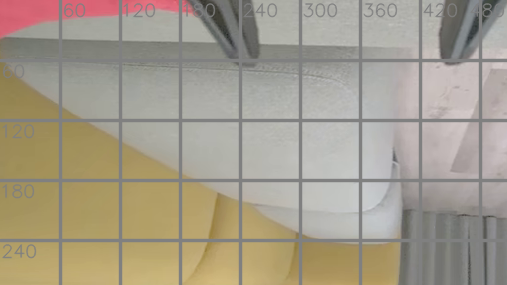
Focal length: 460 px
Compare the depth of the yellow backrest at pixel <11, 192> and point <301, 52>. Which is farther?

The yellow backrest at pixel <11, 192>.

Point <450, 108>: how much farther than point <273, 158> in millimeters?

537 mm.

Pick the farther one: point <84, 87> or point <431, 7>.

Point <84, 87>.

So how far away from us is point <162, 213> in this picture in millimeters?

1395 mm.

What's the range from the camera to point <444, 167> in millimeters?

2138 mm.

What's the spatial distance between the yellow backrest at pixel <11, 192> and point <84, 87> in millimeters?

288 mm.

